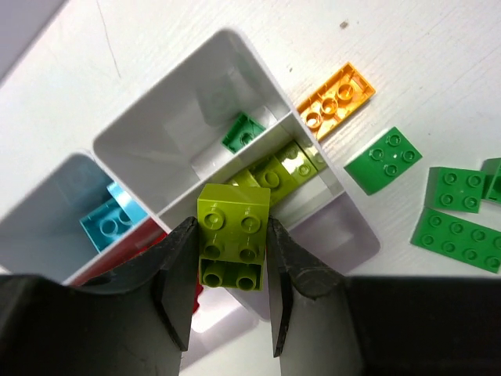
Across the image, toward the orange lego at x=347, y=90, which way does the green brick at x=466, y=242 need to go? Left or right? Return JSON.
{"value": "left"}

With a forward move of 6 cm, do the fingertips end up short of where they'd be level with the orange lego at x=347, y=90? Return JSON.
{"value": true}

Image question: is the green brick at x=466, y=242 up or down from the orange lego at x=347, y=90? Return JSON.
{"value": "down"}

